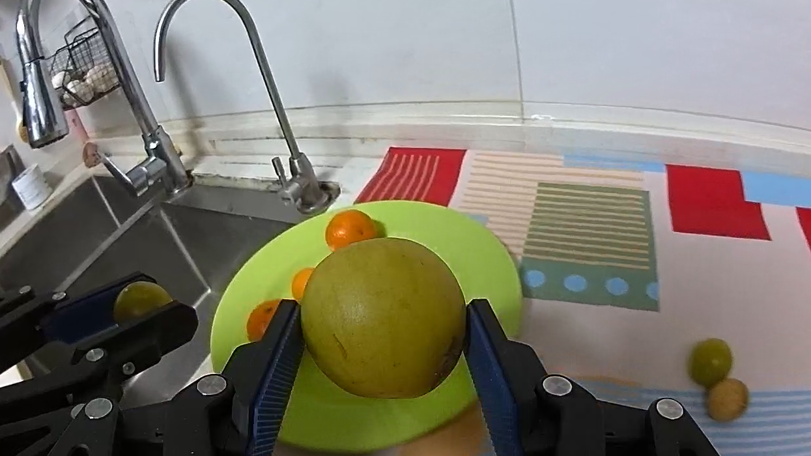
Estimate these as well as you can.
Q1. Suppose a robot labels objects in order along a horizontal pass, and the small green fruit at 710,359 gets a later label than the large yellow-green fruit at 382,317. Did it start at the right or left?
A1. left

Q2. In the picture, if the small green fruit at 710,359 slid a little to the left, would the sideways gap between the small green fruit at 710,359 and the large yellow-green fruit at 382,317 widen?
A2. no

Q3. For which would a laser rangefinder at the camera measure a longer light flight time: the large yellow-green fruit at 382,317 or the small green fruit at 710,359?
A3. the small green fruit

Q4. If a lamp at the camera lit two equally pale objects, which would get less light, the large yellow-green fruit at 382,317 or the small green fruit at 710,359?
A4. the small green fruit

